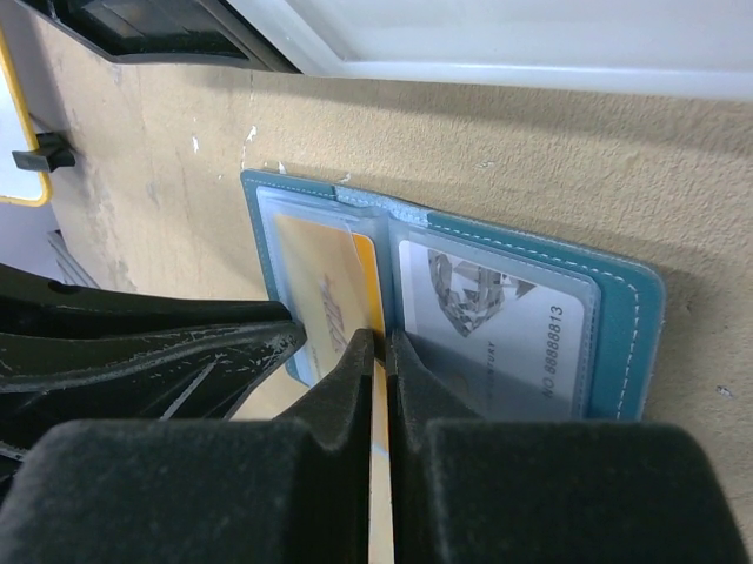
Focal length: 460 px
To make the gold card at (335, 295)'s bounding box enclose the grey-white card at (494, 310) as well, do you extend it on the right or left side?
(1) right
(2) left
(1)
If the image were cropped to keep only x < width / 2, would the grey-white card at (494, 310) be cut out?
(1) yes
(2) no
(1)
